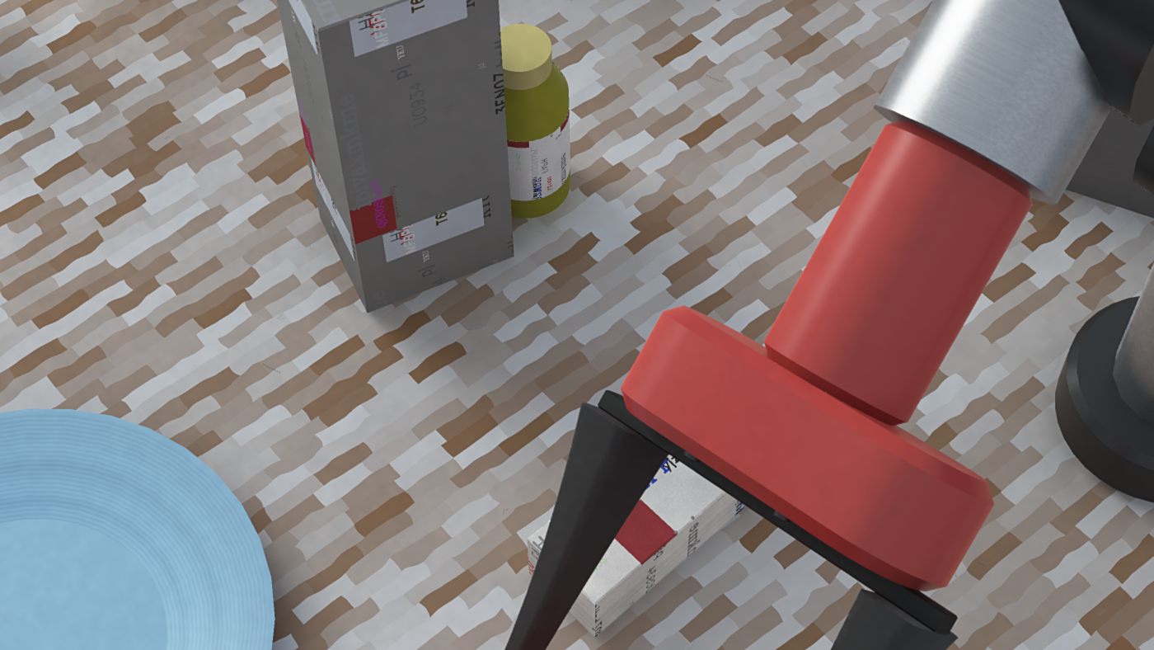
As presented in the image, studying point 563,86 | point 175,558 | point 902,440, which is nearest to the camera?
point 902,440

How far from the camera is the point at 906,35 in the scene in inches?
41.52

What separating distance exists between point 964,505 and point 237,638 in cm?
43.0

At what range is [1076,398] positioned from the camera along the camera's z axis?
89.0cm

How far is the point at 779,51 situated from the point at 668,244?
0.143 m

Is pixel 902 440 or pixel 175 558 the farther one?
pixel 175 558

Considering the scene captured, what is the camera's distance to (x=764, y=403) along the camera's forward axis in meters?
0.526

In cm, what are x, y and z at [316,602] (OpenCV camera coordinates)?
(-11.7, 12.4, 87.2)

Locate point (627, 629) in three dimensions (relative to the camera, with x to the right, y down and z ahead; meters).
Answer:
(0.023, 0.135, 0.863)

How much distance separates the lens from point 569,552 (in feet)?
1.874

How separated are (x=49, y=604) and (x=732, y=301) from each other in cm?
35.3

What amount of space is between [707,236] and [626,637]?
22.4cm

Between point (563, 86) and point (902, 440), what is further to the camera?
point (563, 86)

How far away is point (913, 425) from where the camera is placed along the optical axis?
0.920 metres

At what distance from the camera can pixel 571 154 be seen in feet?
3.318

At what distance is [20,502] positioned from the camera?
2.931 ft

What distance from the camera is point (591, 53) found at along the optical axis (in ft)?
3.443

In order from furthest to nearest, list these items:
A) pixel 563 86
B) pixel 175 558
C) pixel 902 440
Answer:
1. pixel 563 86
2. pixel 175 558
3. pixel 902 440

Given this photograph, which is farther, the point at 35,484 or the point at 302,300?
the point at 302,300

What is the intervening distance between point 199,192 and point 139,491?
0.594 ft

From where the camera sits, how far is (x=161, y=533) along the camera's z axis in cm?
88.1

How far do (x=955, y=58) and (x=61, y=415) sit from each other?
529 millimetres

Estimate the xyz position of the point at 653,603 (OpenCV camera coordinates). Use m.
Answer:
(0.034, 0.125, 0.870)
